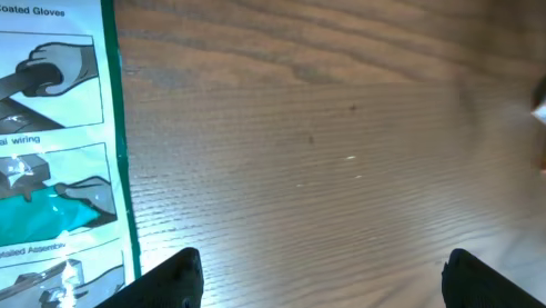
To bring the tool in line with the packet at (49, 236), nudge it left.
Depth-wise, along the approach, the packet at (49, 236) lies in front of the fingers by 5.0 centimeters.
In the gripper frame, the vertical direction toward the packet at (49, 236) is down.
